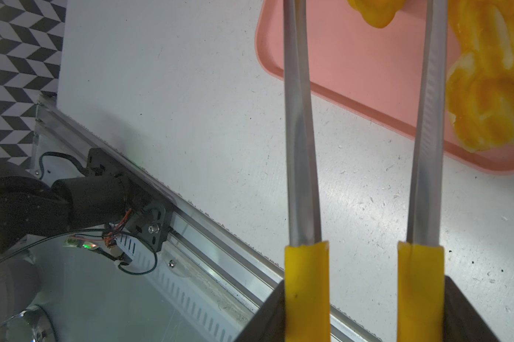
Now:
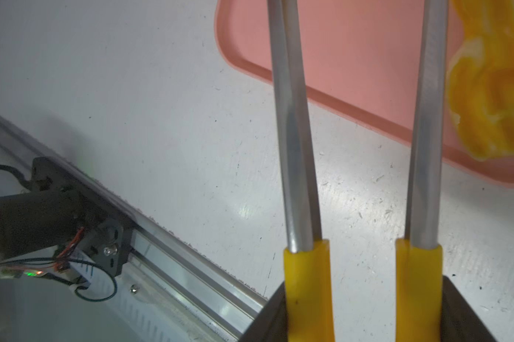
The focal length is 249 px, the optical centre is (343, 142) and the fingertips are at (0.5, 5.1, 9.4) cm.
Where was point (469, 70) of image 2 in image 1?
[463, 79]
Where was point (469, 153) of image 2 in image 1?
[463, 146]
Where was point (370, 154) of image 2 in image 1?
[381, 147]
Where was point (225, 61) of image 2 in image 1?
[262, 68]
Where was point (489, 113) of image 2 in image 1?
[478, 113]
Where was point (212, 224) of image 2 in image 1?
[243, 207]
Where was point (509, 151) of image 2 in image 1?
[494, 144]
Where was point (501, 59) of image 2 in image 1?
[488, 70]
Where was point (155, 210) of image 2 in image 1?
[193, 195]
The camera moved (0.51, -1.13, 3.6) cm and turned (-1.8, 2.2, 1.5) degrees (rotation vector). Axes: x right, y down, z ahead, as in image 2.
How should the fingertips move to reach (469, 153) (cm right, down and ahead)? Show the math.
In image 1: (463, 146)
Lens distortion: small
Without the rotation = (463, 146) rotated by (1.8, -2.2, -1.5) degrees = (451, 135)
Shift in x = 451 − 469 = -18 px
Pixels from centre = 451 − 343 = 108 px
Depth = (focal length × move right − pixels from centre × move ahead) / shift = (249 × 0.51 − 108 × 3.6) / (-18) = (126.99 − 388.8) / (-18) = -261.81 / (-18) = 14.5 cm
Right of the camera = (x − centre x) × depth / focal length = (469 − 343) × 14.5 / 249 = 7.3 cm
Down from the camera = (y − centre y) × depth / focal length = (153 − 142) × 14.5 / 249 = 0.6 cm
From the fingertips = (right, down, depth) − fingertips = (7.3, 0.6, 14.5) − (0.5, 5.1, 9.4) = (6.8, -4.5, 5.1) cm
Would closing now pinch that exact spot? no
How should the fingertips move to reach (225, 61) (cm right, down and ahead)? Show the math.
In image 1: (262, 68)
Lens distortion: small
Without the rotation = (262, 68) rotated by (1.8, -2.2, -1.5) degrees = (248, 61)
Shift in x = 248 − 225 = 23 px
Pixels from centre = 248 − 343 = -95 px
Depth = (focal length × move right − pixels from centre × move ahead) / shift = (249 × 0.51 − (-95) × 3.6) / 23 = (126.99 − (-342)) / 23 = 468.99 / 23 = 20.4 cm
Right of the camera ≈ -9.8 cm
Down from the camera ≈ -6.3 cm
From the fingertips = (right, down, depth) − fingertips = (-9.8, -6.3, 20.4) − (0.5, 5.1, 9.4) = (-10.3, -11.4, 11.0) cm
Would closing now pinch that exact spot? no
